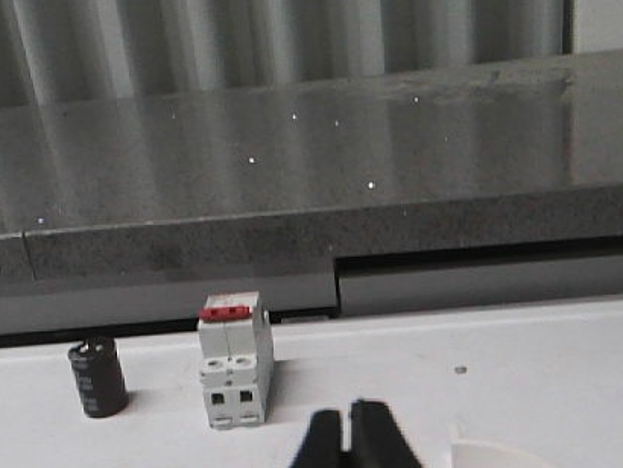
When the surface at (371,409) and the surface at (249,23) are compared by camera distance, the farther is the surface at (249,23).
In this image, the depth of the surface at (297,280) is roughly 58.9 cm.
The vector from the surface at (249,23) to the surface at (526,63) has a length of 39.7 cm.
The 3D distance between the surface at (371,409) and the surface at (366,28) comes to 100.6 cm.
